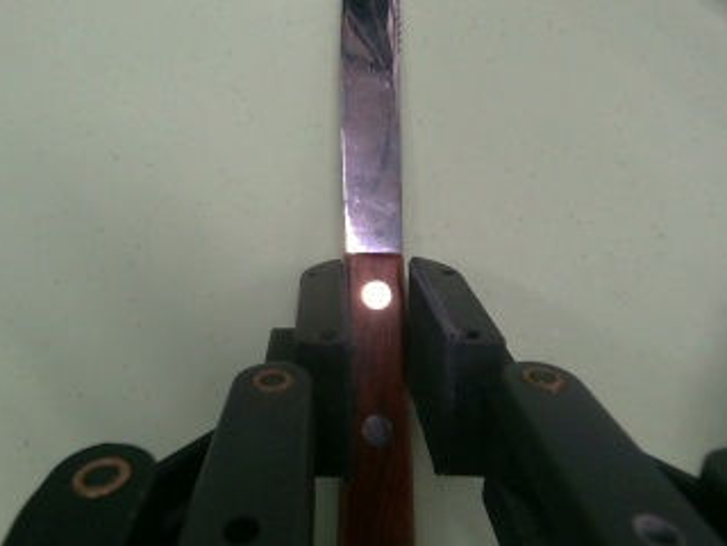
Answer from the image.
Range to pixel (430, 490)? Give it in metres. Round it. 0.10 m.
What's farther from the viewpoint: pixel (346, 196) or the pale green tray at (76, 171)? The pale green tray at (76, 171).
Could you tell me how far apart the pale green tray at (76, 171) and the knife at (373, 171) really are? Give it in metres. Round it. 0.08 m.
